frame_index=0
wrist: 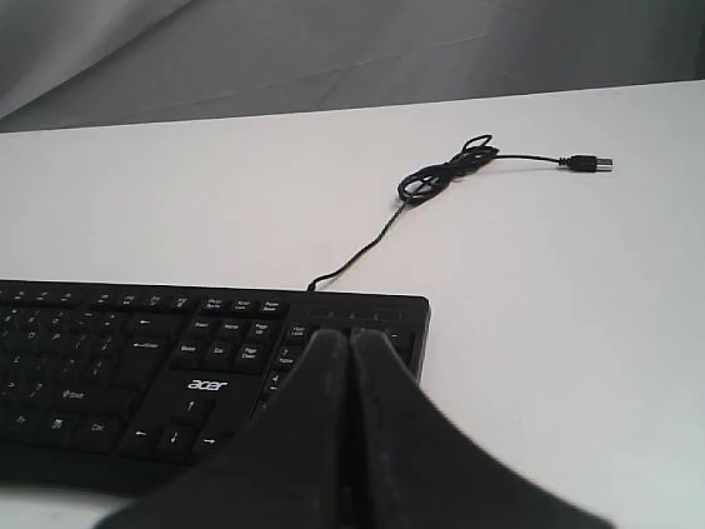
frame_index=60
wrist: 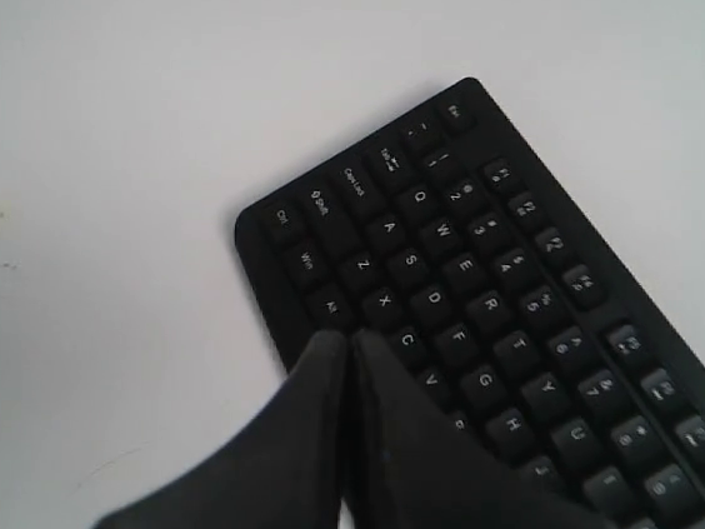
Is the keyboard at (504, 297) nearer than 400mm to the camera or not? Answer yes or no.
yes

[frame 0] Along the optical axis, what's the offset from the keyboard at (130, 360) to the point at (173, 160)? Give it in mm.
By about 253mm.

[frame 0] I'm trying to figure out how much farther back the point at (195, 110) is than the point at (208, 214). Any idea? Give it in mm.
My estimate is 613mm.

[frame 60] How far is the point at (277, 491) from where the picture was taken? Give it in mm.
I'd estimate 63mm.

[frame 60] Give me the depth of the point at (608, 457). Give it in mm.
About 238mm.

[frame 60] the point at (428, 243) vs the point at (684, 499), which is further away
The point at (428, 243) is the farther one.

